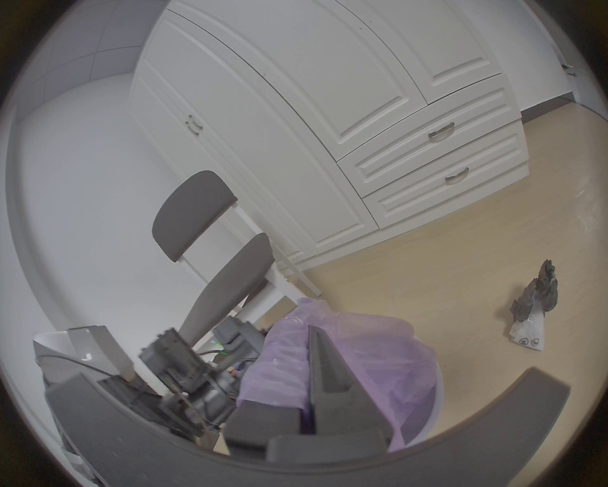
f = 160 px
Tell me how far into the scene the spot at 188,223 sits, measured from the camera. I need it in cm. ~55.9 centimeters
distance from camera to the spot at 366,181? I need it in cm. ~60.7 centimeters
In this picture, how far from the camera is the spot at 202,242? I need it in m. ~0.957 meters
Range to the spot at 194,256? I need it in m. ~0.954 meters
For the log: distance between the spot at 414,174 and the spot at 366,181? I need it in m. ~0.190 meters
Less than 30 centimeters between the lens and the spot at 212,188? no
